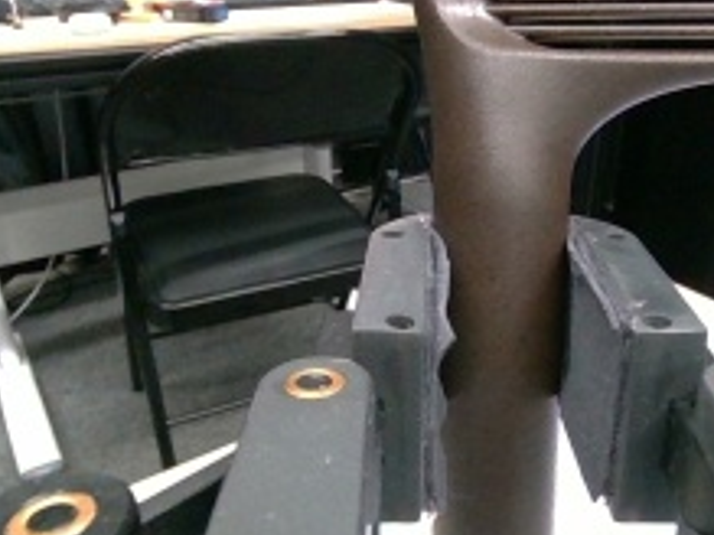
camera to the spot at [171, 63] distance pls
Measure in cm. 87.9
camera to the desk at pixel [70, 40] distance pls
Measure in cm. 98.9
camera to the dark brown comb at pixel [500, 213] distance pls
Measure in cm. 8.6
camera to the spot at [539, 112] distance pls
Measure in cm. 8.2
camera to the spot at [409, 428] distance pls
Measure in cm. 7.7
